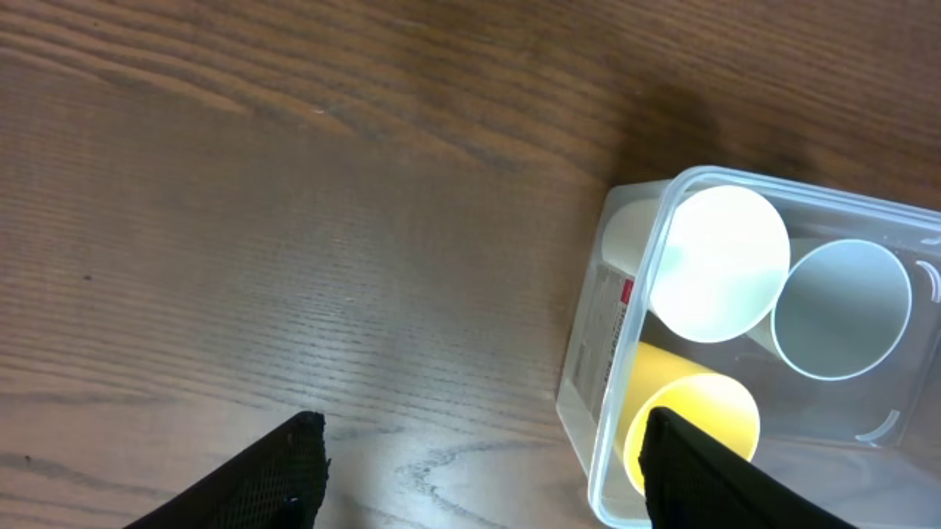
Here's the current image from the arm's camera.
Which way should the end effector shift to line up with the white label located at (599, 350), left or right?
right
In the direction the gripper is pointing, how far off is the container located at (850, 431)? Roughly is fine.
around 207 mm
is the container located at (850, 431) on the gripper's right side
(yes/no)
yes
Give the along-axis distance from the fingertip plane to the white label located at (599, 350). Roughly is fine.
around 169 mm
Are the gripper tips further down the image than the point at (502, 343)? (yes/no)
yes
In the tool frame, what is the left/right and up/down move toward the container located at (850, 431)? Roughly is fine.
right by 298 mm; down by 210 mm
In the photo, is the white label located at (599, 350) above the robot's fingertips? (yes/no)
yes
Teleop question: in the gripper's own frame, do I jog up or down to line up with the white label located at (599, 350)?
down
